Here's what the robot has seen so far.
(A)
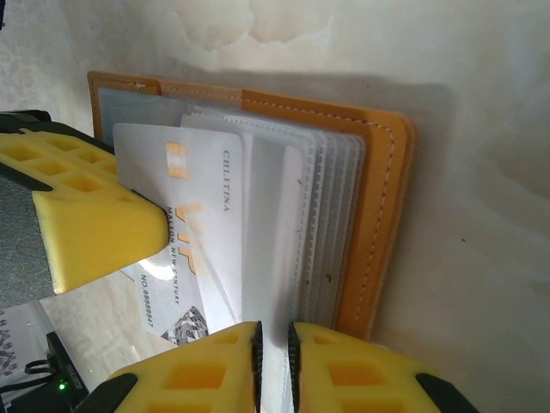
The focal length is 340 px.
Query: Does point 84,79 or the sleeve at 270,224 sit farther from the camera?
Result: point 84,79
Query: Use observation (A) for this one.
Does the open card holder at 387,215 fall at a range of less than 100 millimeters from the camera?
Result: Yes.
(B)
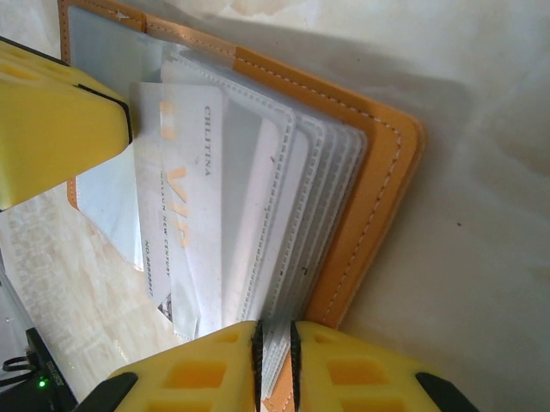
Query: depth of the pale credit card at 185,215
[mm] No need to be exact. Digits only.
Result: 106
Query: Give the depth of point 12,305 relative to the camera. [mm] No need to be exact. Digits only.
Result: 551
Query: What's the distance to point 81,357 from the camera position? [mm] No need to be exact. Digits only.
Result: 311
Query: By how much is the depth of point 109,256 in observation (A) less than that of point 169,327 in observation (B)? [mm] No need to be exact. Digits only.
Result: 58
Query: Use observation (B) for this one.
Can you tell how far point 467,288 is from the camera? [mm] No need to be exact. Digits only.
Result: 69
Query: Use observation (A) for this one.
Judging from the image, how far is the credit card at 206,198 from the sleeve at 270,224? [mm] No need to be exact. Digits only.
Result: 26
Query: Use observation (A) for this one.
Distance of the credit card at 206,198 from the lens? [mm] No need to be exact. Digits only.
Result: 100
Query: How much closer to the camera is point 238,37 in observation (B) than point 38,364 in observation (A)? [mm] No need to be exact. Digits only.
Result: 370
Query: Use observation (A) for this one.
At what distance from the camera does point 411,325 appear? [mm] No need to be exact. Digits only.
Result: 86
